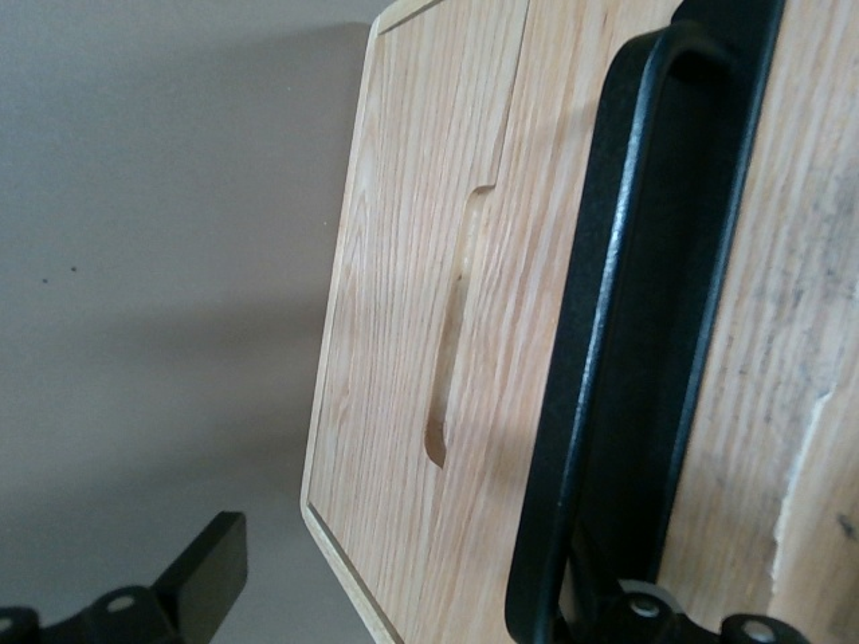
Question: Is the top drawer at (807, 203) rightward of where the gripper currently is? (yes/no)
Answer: Yes.

